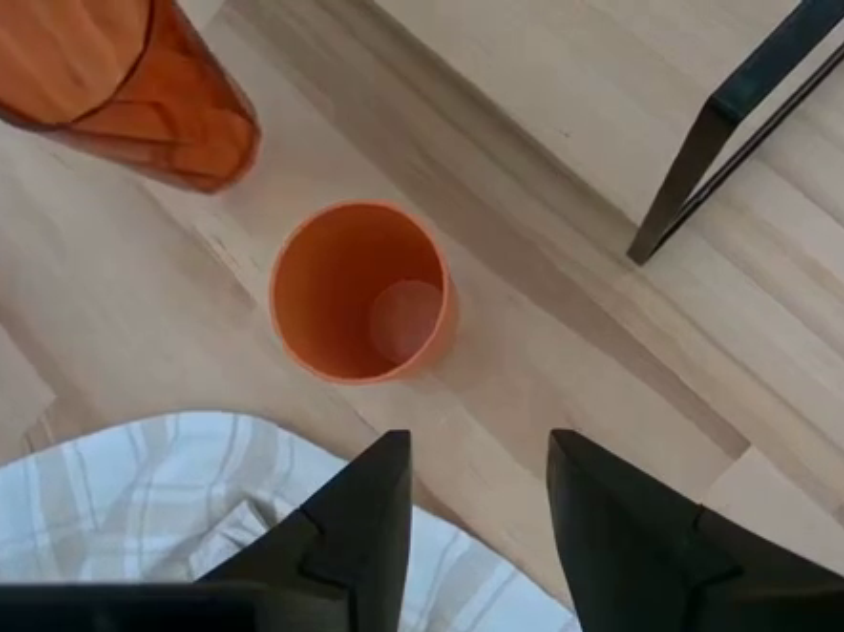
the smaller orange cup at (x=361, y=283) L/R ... Left
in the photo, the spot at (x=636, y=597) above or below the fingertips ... Below
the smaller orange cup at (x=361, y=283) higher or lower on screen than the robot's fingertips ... Higher
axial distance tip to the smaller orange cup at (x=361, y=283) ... 9 in
